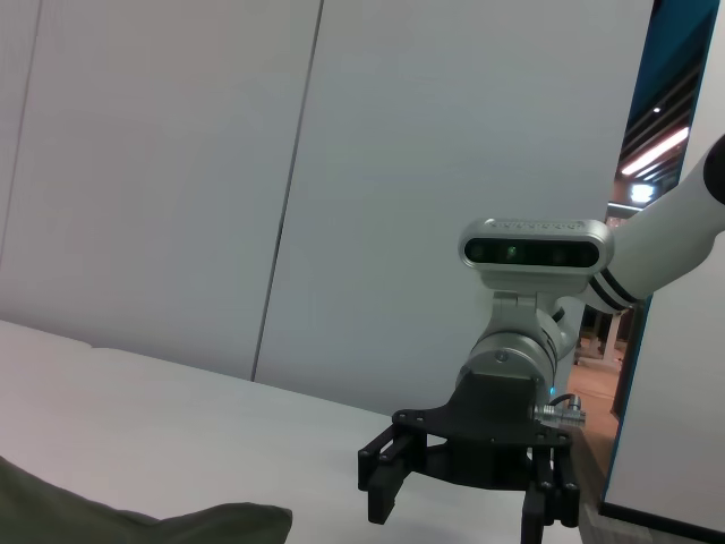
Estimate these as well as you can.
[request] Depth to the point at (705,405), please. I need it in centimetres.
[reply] Its depth is about 160.3 cm.
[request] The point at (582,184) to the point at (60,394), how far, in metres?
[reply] I get 0.575 m.
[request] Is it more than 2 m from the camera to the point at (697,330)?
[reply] No.
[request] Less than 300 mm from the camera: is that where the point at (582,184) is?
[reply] No.
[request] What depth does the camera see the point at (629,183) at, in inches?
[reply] 136.4 in.
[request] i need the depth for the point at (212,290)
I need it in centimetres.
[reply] Somewhere near 85.6 cm.
